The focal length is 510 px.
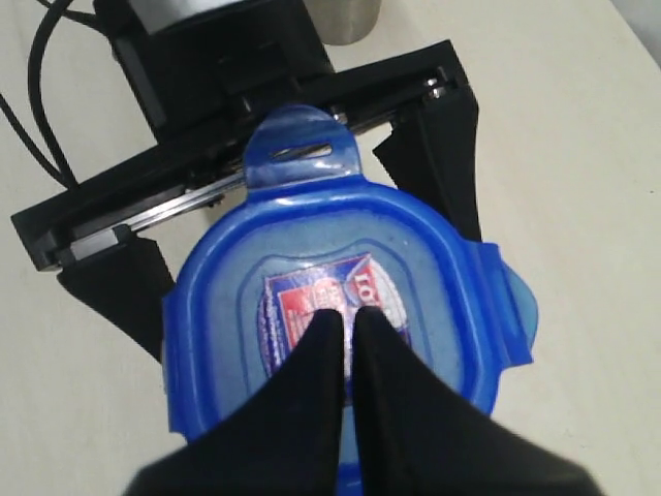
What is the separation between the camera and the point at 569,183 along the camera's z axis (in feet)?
1.126

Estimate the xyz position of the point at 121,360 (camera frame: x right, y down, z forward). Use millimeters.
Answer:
(-121, 77, 298)

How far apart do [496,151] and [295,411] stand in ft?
1.029

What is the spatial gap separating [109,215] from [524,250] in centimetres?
26.0

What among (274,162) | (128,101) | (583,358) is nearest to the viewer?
(274,162)

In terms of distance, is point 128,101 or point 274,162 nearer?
point 274,162

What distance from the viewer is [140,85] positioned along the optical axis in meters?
0.144

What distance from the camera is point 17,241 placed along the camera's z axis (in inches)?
12.58

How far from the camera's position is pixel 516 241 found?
329mm

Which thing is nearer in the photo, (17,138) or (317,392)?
(317,392)

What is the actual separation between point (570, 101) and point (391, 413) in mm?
356

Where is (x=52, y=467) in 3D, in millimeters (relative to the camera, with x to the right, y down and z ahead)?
(-150, 130, 278)

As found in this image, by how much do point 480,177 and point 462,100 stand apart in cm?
19.2

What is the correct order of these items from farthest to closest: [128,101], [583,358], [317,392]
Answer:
1. [128,101]
2. [583,358]
3. [317,392]

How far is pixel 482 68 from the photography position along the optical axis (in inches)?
14.80

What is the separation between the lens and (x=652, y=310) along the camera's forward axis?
0.313m

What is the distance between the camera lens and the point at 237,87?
0.464ft

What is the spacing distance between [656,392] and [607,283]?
0.066 metres

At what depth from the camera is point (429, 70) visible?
15.7cm

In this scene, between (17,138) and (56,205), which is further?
(17,138)

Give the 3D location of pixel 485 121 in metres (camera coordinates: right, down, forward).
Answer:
(0.110, -0.075, 0.360)

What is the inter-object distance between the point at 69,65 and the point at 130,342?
0.206 metres

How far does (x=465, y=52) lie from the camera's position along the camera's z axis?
38.1 cm
